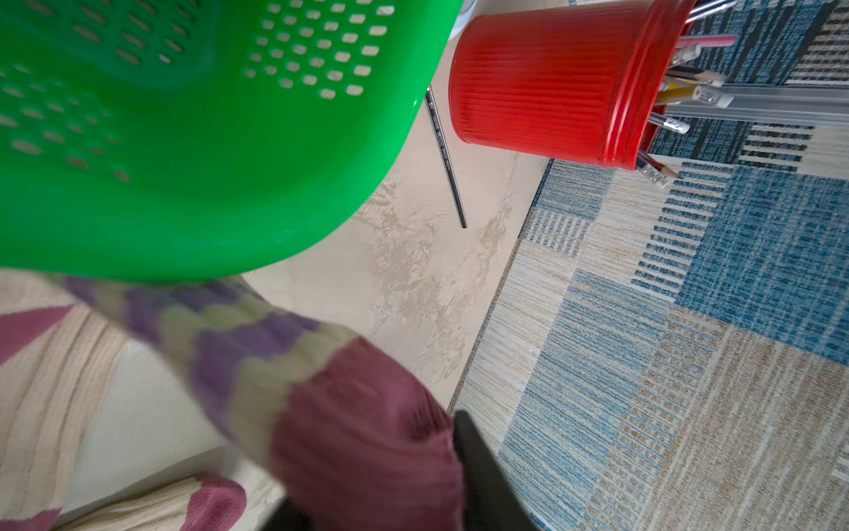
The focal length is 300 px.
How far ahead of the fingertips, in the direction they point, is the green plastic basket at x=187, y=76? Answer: Approximately 83 mm
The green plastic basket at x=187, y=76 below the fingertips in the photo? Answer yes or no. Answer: No
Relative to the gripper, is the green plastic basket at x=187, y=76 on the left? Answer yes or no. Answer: Yes
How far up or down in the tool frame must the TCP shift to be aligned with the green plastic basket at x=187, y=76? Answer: 96 mm up
